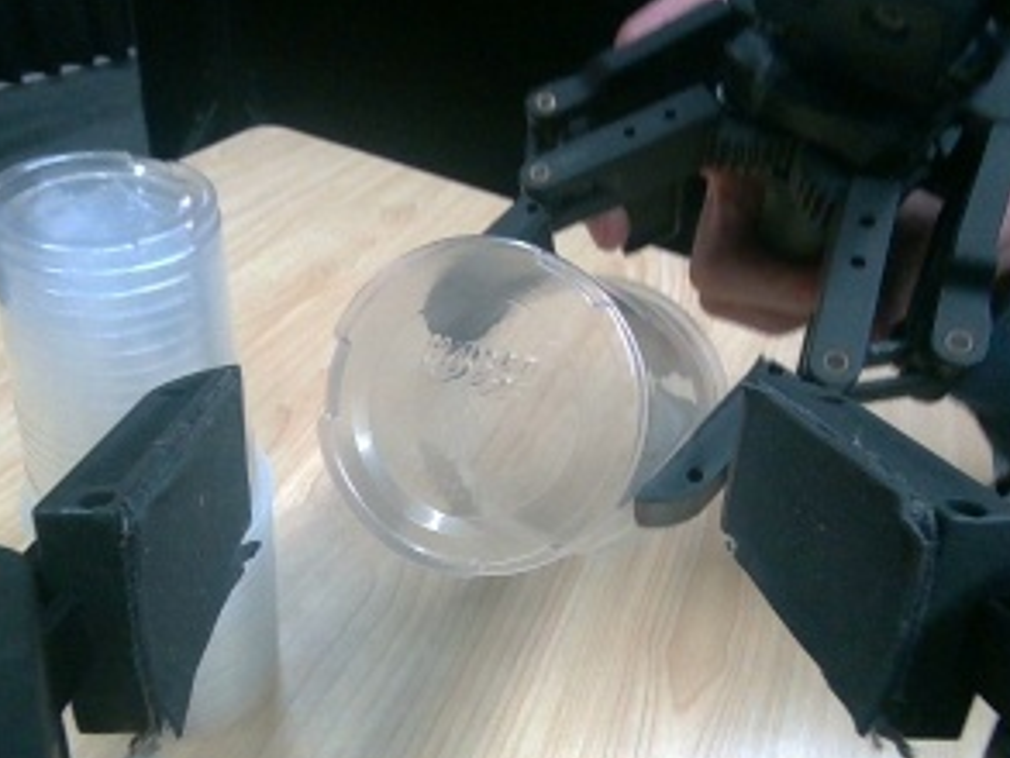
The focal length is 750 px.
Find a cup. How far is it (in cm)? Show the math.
Pixel: (529, 377)
Edge pixels: (454, 571), (565, 263)
Size in the image = sqrt((565 - 454)^2 + (571 - 263)^2) = 327 px
True size: about 4.6 cm
Depth = focal length * true size / size in the image = 750 * 4.6 / 327 = 10.6 cm
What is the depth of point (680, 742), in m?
0.275
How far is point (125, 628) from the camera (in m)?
0.070
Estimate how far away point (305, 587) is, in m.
0.310
